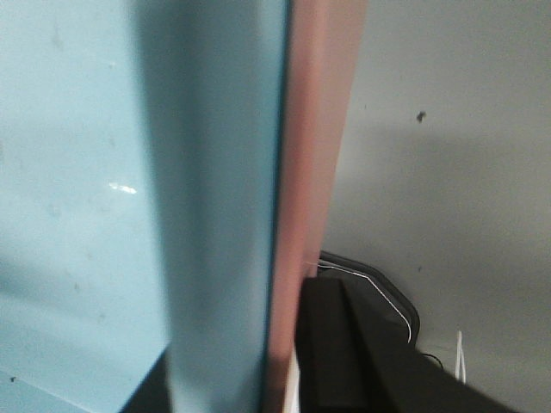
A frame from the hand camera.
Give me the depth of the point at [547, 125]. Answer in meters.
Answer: Maybe 0.911 meters.
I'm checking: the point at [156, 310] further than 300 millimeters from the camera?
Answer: Nope.
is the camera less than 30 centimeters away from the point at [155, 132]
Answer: Yep.
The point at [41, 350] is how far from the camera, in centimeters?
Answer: Approximately 22.0 centimeters.
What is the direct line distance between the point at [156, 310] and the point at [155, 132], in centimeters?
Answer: It's about 7.7 centimeters.
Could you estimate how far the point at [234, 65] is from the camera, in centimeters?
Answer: Maybe 8.2 centimeters.
